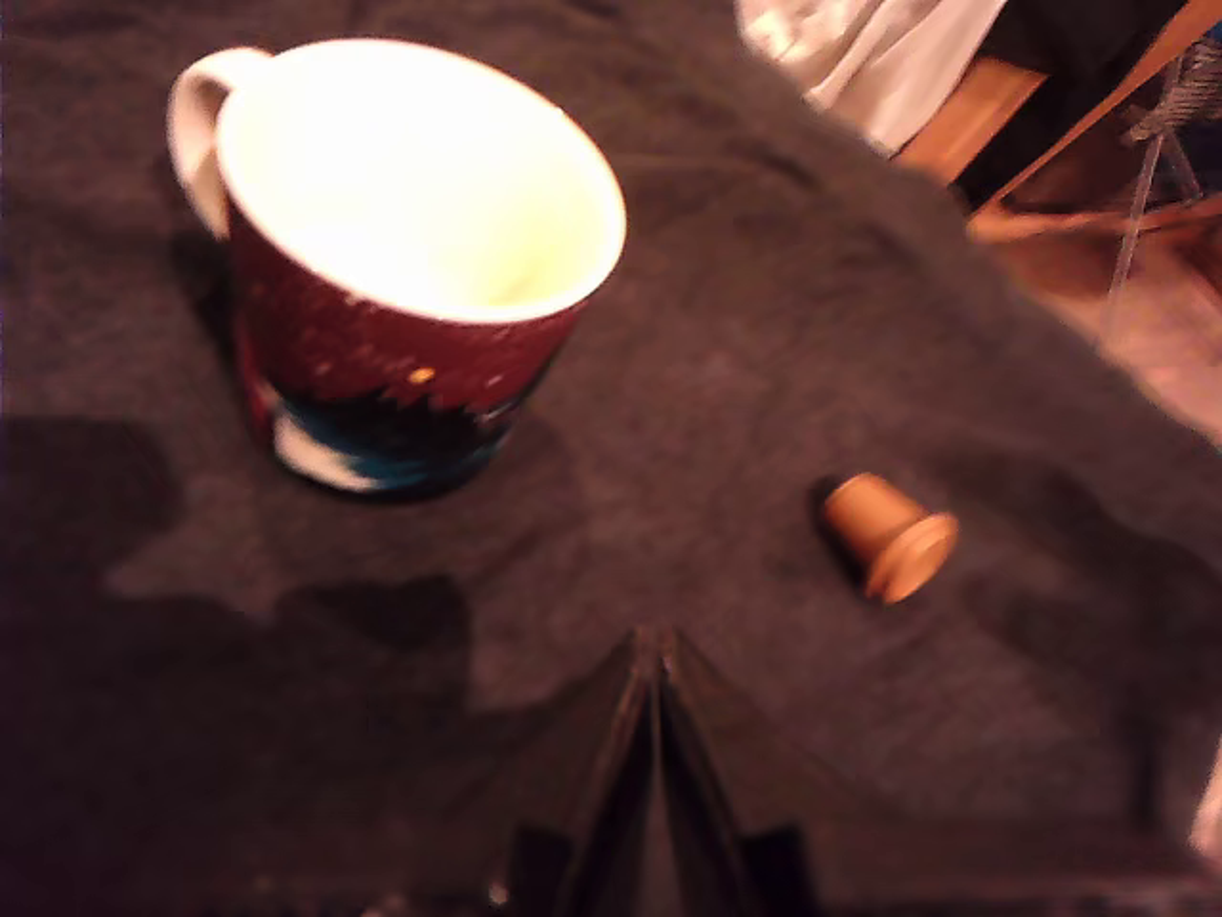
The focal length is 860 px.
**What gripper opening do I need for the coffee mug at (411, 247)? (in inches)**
3.2

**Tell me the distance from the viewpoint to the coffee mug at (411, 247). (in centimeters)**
22.2

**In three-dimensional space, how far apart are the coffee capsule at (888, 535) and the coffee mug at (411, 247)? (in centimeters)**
15.4

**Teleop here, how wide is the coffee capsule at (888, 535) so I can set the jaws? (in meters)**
0.038

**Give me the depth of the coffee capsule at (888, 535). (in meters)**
0.248

